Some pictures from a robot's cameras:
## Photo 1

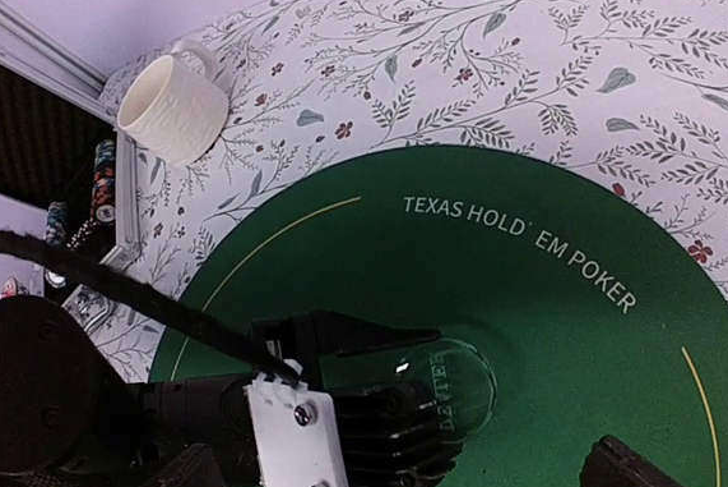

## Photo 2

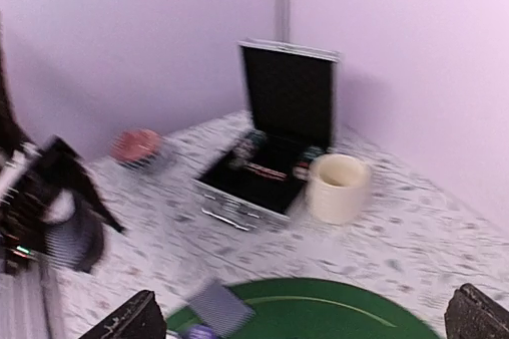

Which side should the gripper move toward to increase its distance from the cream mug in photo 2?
left

